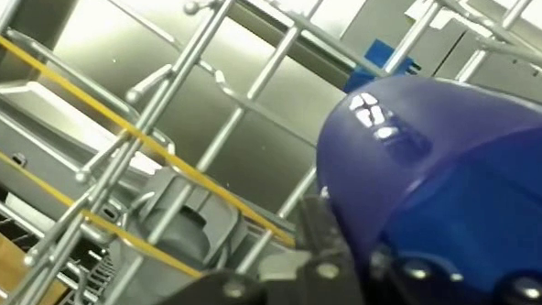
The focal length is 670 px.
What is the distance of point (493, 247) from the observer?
0.133 meters

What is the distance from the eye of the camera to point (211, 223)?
0.304 m

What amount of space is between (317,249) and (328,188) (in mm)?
34

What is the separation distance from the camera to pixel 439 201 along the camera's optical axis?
0.133 m

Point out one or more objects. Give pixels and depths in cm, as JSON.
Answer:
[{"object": "blue cup", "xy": [506, 180], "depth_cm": 13.2}]

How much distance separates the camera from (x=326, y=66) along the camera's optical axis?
2.131 feet

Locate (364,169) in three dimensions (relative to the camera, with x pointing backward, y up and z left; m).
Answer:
(-0.153, -0.004, -0.021)

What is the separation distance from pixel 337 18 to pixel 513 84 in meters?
0.161

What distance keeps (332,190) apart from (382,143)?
20 mm

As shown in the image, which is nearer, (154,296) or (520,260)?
(520,260)

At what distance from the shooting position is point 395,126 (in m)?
0.155

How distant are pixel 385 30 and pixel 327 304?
19.64 inches

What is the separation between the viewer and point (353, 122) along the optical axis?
17.1 centimetres

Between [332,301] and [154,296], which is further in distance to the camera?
[154,296]

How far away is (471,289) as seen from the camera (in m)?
0.129

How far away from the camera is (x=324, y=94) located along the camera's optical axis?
673 millimetres

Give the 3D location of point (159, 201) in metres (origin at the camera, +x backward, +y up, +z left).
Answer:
(-0.291, -0.021, 0.049)
